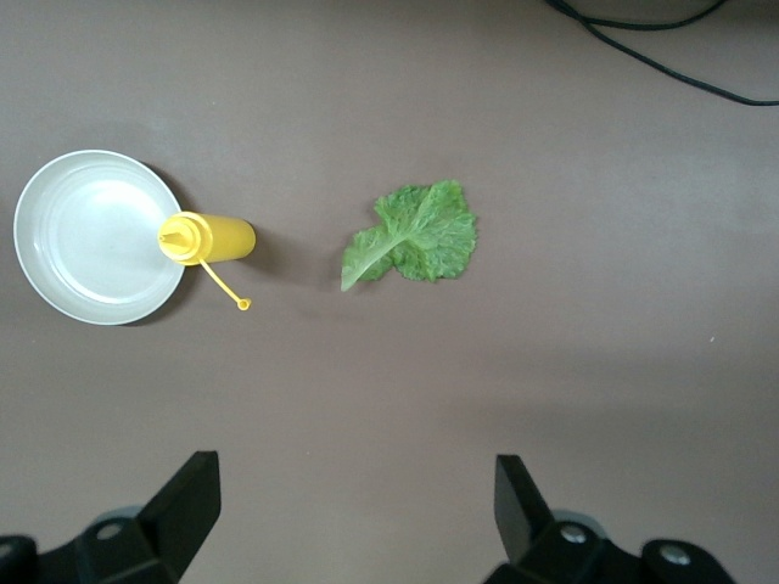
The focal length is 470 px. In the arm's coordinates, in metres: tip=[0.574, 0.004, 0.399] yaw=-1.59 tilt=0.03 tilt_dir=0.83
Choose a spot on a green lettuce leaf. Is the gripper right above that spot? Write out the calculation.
Green lettuce leaf: pixel (422, 237)
Where the gripper would land: (386, 310)
Offset right in the image ≈ 0.042 m
Offset up in the image ≈ 0.086 m
Image right, in the arm's axes = (cos(yaw), sin(yaw)) = (cos(-1.59), sin(-1.59)) = (-0.019, -1.000)
Image up, in the arm's axes = (-sin(yaw), cos(yaw)) = (1.000, -0.019)
Move = offset right · image right + offset up · image up = 0.042 · (-0.019, -1.000) + 0.086 · (1.000, -0.019) = (0.085, -0.044) m
Target = tip + move = (0.574, 0.004) + (0.085, -0.044) = (0.659, -0.040) m
Distance to move = √(0.085² + (-0.044)²) = 0.096 m
Lined up (within 0.02 m)? 0.096 ≥ 0.02, so no
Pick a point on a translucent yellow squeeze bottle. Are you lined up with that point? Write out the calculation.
Translucent yellow squeeze bottle: pixel (192, 237)
Where the gripper would land: (386, 310)
Offset right in the image ≈ -0.162 m
Offset up in the image ≈ 0.085 m
Image right, in the arm's axes = (cos(yaw), sin(yaw)) = (cos(-1.59), sin(-1.59)) = (-0.019, -1.000)
Image up, in the arm's axes = (-sin(yaw), cos(yaw)) = (1.000, -0.019)
Move = offset right · image right + offset up · image up = -0.162 · (-0.019, -1.000) + 0.085 · (1.000, -0.019) = (0.088, 0.160) m
Target = tip + move = (0.574, 0.004) + (0.088, 0.160) = (0.662, 0.164) m
Distance to move = √(0.088² + 0.160²) = 0.183 m
Lined up (within 0.02 m)? 0.183 ≥ 0.02, so no
